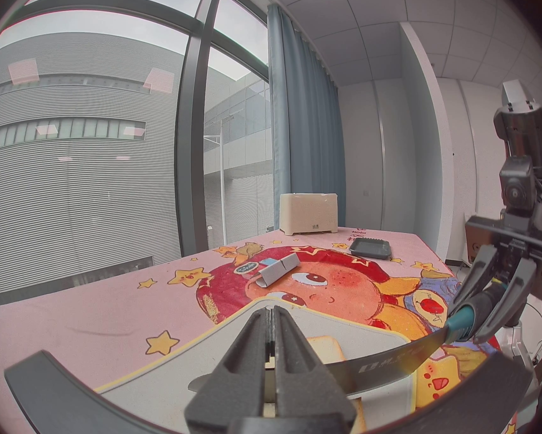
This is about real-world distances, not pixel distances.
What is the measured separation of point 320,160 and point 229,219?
1217mm

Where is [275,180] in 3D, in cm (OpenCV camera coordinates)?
(3.3, -24.9, 112.3)

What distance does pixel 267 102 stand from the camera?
1.234m

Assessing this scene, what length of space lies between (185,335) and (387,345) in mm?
212

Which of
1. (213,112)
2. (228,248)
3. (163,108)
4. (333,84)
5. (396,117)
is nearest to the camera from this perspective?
(228,248)

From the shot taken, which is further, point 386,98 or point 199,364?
point 386,98

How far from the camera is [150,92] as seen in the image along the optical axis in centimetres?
56.6

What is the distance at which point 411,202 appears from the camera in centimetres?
214.5

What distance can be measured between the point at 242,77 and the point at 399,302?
147.1cm

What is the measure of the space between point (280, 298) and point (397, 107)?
331.6cm

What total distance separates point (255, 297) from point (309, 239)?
0.371 meters

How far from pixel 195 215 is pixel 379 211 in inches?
108.35

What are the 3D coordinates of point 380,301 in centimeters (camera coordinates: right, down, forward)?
(15.9, 11.8, 19.6)

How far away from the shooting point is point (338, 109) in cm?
246.2

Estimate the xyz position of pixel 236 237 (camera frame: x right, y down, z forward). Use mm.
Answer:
(-227, 130, 1068)

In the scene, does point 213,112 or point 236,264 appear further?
point 213,112

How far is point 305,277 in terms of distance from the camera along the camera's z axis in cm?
28.6

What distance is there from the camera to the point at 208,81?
0.788 metres

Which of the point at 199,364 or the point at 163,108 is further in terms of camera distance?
the point at 163,108

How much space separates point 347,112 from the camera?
2.494 metres

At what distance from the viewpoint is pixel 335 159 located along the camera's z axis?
2.165 m

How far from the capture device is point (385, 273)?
0.278 metres

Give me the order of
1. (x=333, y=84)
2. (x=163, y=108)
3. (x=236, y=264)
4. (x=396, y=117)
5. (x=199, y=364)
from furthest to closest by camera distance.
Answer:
(x=333, y=84) > (x=396, y=117) > (x=163, y=108) > (x=236, y=264) > (x=199, y=364)
